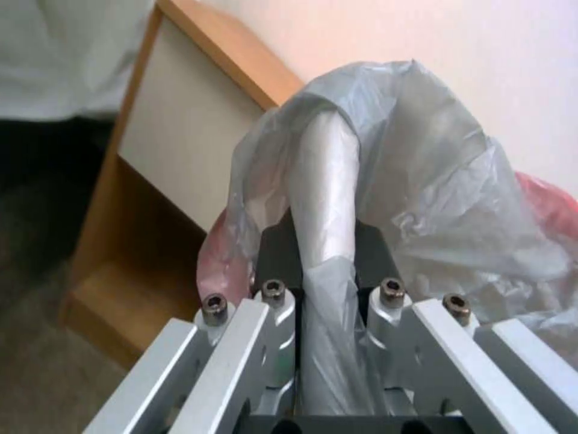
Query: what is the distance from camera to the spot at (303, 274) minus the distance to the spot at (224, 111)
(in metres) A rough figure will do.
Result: -0.24 metres
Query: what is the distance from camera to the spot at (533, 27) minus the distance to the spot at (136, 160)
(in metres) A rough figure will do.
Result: 0.15 metres
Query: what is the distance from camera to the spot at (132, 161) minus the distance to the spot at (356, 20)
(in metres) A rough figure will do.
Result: -0.21 metres
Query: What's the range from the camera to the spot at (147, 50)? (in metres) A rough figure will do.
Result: 0.34 metres
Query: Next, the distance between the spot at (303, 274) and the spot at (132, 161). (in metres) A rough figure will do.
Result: 0.36 metres
